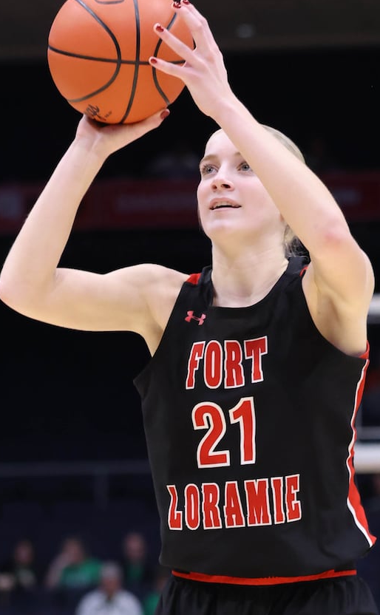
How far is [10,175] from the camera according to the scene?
31.6 metres

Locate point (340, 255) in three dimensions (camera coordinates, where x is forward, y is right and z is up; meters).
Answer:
(4.18, 0.30, 0.11)

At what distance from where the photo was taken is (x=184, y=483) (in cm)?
463

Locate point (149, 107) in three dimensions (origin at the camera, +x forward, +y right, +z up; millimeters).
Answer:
(4923, -96, 477)

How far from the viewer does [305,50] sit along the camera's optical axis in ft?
97.7

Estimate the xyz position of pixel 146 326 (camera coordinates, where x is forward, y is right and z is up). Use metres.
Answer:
(5.11, -0.11, -0.05)

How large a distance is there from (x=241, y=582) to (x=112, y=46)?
1.28m

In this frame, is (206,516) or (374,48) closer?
(206,516)

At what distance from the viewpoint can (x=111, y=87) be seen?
187 inches

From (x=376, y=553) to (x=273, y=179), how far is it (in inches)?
625

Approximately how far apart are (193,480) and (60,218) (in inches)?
26.0

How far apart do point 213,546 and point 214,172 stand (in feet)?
3.18

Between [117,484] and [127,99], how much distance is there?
2056cm

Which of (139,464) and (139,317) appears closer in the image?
(139,317)

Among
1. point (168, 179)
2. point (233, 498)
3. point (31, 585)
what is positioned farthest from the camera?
point (168, 179)

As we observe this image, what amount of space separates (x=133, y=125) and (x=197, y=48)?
2.50 ft

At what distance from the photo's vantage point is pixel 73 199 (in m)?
4.69

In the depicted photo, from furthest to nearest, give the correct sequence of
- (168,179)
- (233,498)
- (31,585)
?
(168,179), (31,585), (233,498)

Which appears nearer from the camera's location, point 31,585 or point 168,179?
point 31,585

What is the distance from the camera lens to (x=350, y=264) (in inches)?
167

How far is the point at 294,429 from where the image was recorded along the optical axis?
4510 mm

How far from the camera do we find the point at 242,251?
492 cm

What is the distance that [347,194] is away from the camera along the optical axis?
83.2 feet
